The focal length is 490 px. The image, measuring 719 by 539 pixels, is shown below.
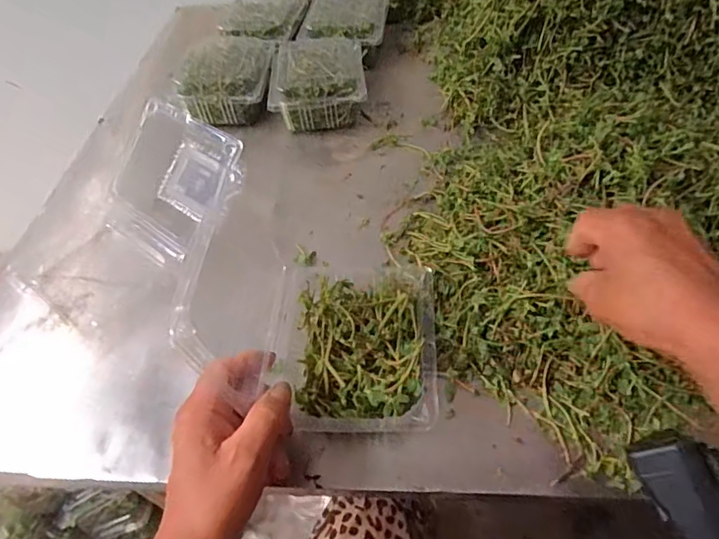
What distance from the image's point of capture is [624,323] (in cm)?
27.3

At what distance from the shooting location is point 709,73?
586 millimetres

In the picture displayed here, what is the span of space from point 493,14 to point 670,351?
0.534 m

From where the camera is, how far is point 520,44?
62.4 centimetres

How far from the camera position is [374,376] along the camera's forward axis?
0.360 metres

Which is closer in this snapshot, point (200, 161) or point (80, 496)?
point (200, 161)

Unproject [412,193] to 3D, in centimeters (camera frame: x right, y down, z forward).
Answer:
(5.5, -8.0, 51.7)

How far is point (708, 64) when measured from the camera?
584 millimetres

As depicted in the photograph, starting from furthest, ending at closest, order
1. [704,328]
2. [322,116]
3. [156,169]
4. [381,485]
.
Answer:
[322,116], [156,169], [381,485], [704,328]

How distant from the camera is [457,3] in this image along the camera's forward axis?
2.500ft

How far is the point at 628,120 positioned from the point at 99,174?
0.587m

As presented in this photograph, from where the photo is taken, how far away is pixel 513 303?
39.3 centimetres

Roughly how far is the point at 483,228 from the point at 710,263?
0.678ft

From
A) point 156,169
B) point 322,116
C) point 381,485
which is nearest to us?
point 381,485

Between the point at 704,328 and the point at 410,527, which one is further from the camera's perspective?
the point at 410,527

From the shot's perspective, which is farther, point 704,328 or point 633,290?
point 633,290

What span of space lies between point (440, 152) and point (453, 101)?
0.098 meters

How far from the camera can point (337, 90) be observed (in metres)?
0.573

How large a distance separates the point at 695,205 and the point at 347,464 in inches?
14.69

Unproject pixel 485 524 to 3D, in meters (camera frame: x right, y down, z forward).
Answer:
(0.225, 0.457, 0.884)

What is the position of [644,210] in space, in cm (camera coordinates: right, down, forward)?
(16.6, -3.5, 28.8)

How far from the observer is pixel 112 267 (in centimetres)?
47.8

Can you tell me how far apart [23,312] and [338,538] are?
35.6 cm
